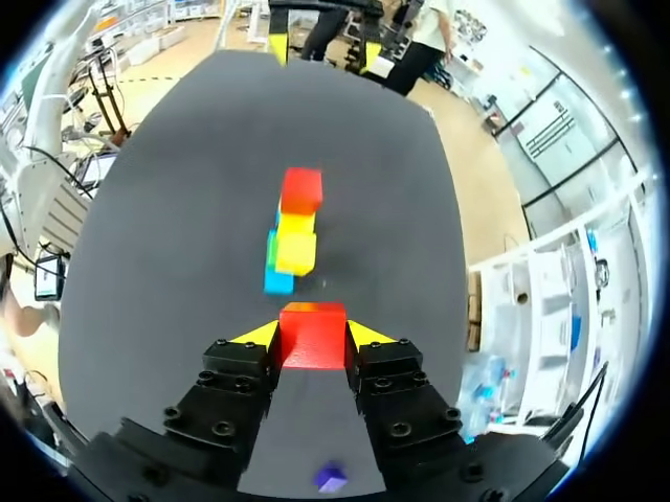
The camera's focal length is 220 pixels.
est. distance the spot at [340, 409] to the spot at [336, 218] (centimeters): 27
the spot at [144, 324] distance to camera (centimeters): 19
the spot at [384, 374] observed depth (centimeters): 7
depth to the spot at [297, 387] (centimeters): 22
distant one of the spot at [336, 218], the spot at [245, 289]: spot at [336, 218]
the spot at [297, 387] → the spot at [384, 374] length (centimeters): 20
